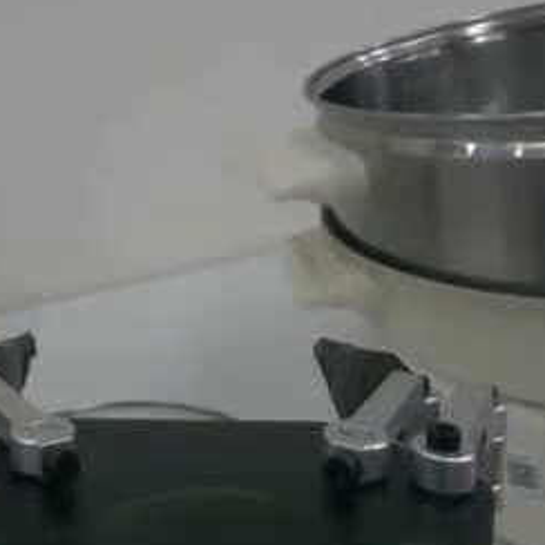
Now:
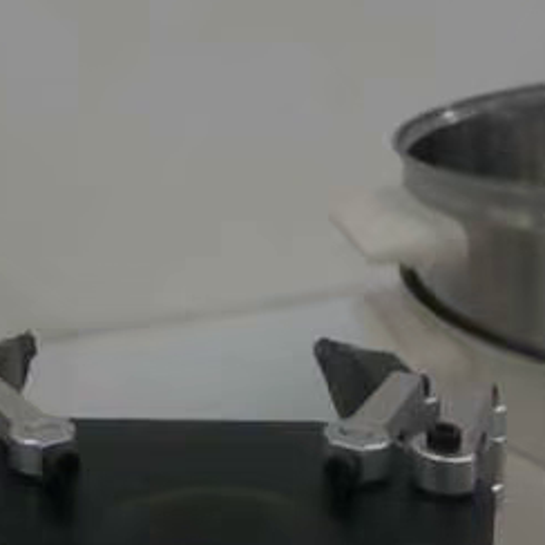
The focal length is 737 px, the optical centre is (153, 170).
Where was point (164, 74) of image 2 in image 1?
[101, 40]
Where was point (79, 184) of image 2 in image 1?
[27, 155]
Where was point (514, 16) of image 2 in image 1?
out of view
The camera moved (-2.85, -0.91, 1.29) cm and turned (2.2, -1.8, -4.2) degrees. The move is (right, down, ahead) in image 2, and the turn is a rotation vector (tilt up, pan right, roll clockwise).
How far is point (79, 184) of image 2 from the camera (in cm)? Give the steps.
In image 1: (27, 155)
Lens distortion: small
Corrected for the turn = (27, 155) rotated by (-2.2, 1.8, 4.2) degrees = (51, 175)
Parallax in x = 51 − 79 = -28 px
Pixels from centre = 51 − 153 = -102 px
Depth = (focal length × move right − pixels from centre × move ahead) ÷ parallax = (737 × (-2.85) − (-102) × 1.29) ÷ (-28) = (-2100.45 − (-131.58)) ÷ (-28) = -1968.87 ÷ (-28) = 70.3 cm
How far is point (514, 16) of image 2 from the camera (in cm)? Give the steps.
In image 1: out of view, so can't triangulate
Depth by eye ≈ 67.2 cm
